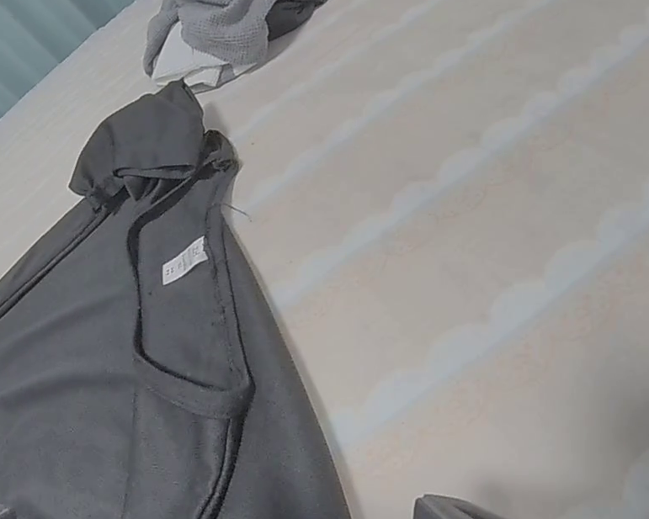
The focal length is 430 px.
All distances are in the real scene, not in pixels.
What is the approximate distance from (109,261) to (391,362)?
0.724 ft

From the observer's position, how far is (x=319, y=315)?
7.85 inches

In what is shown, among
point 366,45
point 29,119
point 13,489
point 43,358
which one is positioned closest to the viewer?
point 13,489

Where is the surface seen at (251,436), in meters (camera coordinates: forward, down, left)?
(0.170, 0.073, 0.028)

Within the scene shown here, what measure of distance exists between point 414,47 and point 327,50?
0.080 meters

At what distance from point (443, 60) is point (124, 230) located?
25.4 cm

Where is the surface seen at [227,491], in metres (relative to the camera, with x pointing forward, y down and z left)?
(0.158, 0.093, 0.035)

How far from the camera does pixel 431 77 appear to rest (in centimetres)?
26.9

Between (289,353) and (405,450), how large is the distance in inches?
2.58

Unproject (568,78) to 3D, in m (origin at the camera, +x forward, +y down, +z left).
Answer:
(0.225, -0.097, -0.136)

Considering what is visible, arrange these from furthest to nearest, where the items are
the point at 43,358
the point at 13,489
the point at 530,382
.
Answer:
the point at 43,358
the point at 13,489
the point at 530,382

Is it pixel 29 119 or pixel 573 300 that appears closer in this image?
pixel 573 300

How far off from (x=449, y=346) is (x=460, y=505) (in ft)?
0.274

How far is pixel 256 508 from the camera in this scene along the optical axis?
149mm

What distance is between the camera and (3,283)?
338 millimetres

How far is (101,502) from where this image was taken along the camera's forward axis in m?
0.172

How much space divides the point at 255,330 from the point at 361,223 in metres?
0.074

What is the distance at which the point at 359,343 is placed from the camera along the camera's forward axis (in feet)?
0.601

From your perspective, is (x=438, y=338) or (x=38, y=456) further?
(x=38, y=456)

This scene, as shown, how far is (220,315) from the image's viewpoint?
0.709 feet

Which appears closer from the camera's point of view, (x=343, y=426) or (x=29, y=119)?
(x=343, y=426)

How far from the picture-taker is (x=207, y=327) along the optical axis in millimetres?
214

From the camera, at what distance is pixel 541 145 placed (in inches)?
8.15
